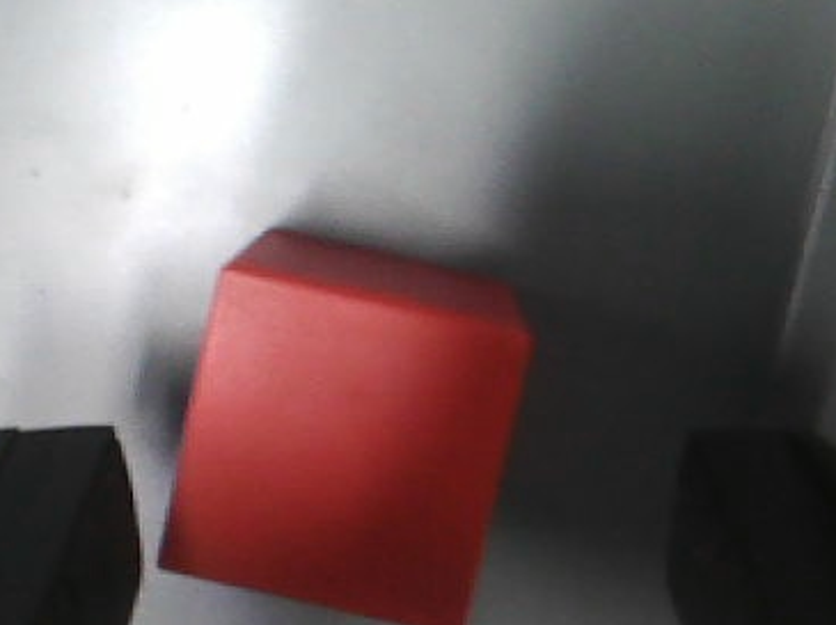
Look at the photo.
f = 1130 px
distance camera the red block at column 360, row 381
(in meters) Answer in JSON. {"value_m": 0.127}
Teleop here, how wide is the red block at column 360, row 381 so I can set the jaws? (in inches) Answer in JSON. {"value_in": 1.4}
